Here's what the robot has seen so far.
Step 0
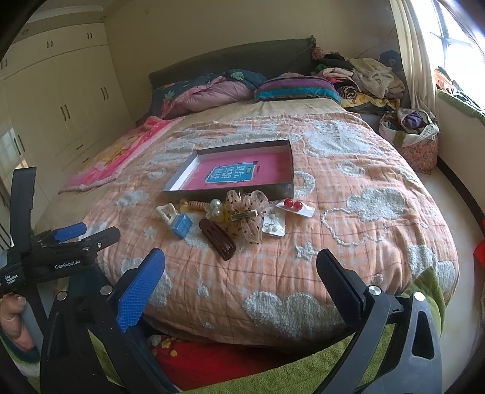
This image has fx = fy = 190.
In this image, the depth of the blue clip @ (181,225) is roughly 0.344m.
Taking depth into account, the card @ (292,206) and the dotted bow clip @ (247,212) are 0.086m apart.
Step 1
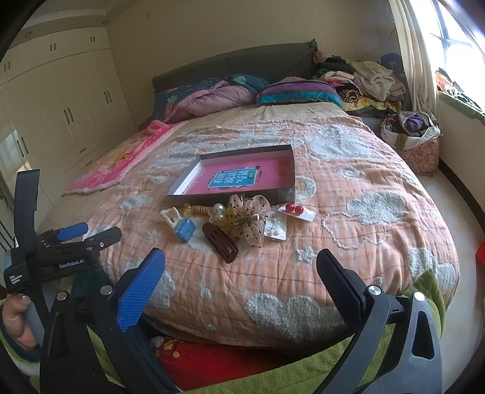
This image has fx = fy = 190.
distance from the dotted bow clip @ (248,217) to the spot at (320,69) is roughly 2.001m
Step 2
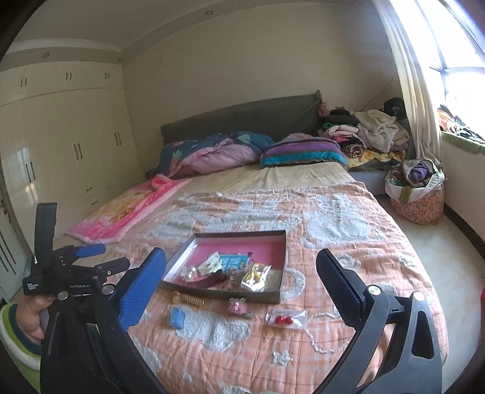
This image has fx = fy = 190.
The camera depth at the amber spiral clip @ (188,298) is 0.367m.
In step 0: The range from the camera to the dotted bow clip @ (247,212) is 0.305m.
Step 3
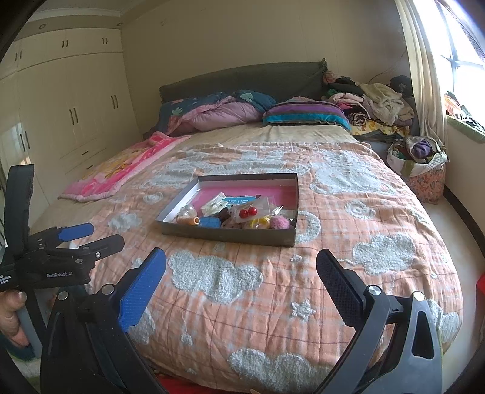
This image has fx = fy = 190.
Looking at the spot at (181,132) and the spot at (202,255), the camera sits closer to the spot at (202,255).
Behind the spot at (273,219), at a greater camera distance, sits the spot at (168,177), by 0.379m.
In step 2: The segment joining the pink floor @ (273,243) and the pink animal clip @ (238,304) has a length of 0.239m.
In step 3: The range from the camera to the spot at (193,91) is 2.050m.
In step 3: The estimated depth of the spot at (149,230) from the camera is 0.412m.
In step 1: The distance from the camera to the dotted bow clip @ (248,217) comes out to 0.312m.
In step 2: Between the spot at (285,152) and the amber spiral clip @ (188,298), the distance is 1.175m.
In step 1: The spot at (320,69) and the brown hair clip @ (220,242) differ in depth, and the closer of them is the brown hair clip @ (220,242).
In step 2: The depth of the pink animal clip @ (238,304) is 0.322m.
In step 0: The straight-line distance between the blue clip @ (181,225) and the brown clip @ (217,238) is 0.077m.
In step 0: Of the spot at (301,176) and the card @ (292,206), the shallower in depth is the card @ (292,206).
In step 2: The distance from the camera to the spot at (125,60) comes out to 2.123m.
